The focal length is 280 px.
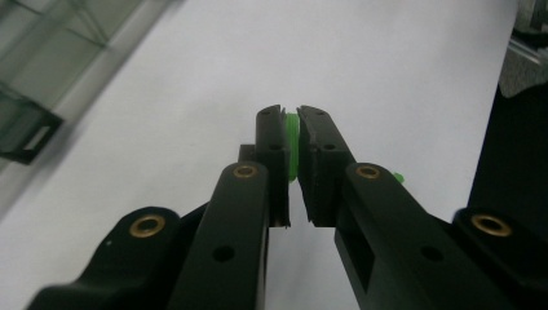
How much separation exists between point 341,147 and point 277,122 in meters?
0.03

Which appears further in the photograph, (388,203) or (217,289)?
(388,203)

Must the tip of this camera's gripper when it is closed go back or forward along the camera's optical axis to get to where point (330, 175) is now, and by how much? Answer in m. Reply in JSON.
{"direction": "back", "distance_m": 0.024}

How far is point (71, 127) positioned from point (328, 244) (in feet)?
0.48

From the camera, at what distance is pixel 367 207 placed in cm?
6.6

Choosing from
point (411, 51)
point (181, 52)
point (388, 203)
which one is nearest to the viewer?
point (388, 203)

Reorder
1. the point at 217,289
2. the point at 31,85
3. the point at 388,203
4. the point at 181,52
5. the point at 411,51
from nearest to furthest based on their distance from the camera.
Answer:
the point at 217,289 → the point at 388,203 → the point at 31,85 → the point at 181,52 → the point at 411,51

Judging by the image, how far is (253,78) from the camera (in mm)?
165

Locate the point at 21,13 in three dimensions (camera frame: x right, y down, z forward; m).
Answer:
(-0.138, -0.077, 0.152)

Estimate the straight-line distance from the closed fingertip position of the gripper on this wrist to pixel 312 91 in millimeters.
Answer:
72

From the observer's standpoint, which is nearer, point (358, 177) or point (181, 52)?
point (358, 177)

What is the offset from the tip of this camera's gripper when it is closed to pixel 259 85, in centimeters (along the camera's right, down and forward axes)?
(-1.3, -3.6, 5.6)

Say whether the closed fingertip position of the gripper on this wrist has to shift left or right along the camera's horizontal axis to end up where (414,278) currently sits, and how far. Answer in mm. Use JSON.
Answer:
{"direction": "right", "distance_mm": 20}

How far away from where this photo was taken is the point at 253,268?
0.05 metres

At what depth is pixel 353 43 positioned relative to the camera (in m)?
0.18

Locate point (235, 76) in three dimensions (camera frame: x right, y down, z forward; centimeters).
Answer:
(-2.2, -4.6, 16.3)

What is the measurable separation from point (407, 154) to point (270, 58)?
10.0cm

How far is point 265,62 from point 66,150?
11.6cm

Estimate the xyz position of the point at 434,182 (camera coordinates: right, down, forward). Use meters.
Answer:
(0.095, 0.016, 0.166)

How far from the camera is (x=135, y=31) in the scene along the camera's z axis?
160mm

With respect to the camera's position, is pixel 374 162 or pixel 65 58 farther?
pixel 374 162

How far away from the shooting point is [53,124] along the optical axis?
0.13 meters

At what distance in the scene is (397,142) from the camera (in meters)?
0.17

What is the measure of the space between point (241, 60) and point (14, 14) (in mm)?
123

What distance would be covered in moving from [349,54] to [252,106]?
0.241 feet

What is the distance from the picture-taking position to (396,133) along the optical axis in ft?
0.56

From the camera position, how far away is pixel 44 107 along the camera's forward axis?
122 mm
